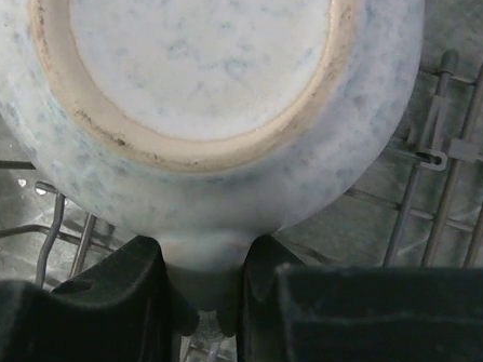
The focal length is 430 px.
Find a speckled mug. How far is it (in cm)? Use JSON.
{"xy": [201, 62], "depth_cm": 8.2}
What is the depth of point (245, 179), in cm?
8.7
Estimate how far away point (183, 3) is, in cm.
8.1
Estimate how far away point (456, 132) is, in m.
0.174
